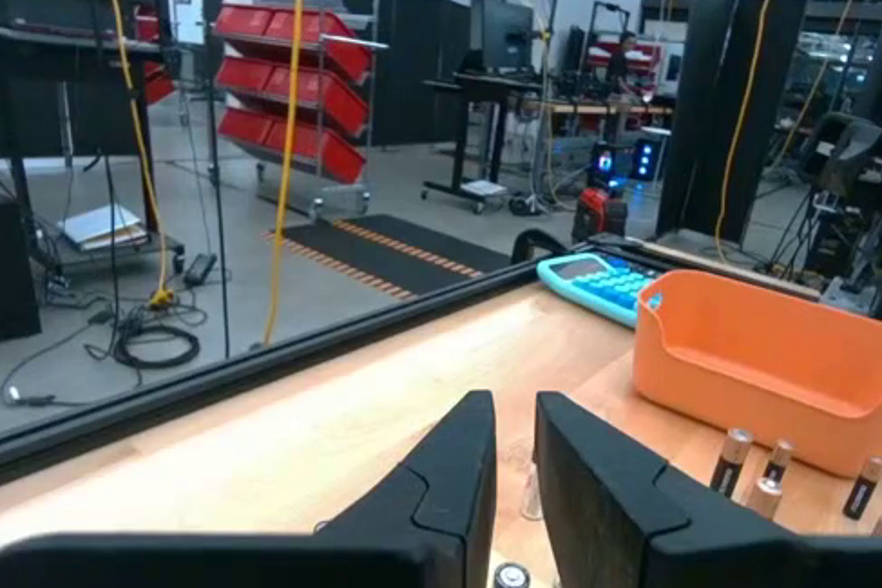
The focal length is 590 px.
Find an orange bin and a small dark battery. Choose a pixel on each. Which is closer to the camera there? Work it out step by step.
Orange bin: pixel (759, 362), depth ≈ 52.2 cm
Small dark battery: pixel (872, 471), depth ≈ 35.6 cm
Comparison: 35.6 < 52.2
Closer: small dark battery
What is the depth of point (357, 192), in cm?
389.7
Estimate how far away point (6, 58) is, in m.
2.087
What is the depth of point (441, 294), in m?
0.591
